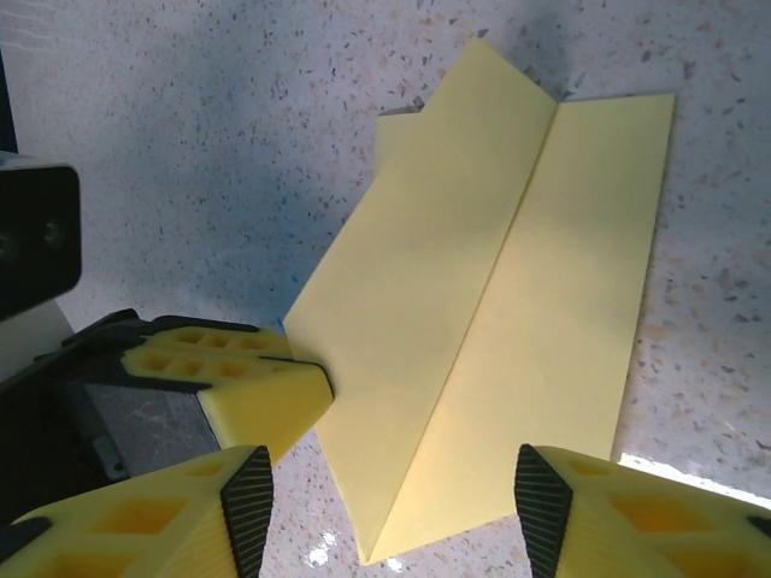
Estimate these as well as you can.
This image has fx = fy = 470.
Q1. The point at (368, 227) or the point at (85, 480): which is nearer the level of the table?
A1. The point at (368, 227).

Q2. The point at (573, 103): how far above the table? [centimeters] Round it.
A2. 0 centimetres.

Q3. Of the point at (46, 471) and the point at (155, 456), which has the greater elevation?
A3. The point at (46, 471).

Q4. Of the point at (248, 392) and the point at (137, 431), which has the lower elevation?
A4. The point at (248, 392).

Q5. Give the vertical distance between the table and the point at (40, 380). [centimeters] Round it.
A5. 10 centimetres.

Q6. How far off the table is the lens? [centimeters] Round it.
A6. 13 centimetres.

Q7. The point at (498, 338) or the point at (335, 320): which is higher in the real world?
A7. The point at (335, 320).

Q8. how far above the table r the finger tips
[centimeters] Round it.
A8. 6 centimetres.

